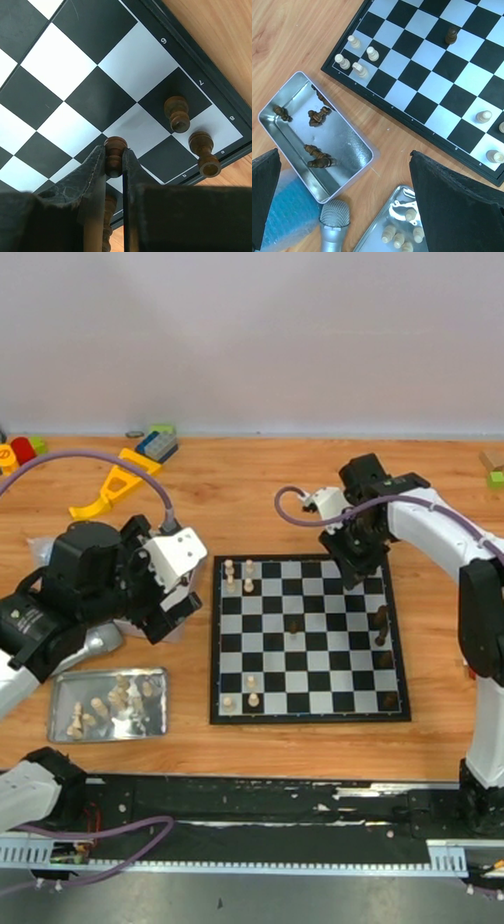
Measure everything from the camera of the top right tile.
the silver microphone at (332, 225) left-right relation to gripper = Left.
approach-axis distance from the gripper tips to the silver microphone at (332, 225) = 1.7 centimeters.
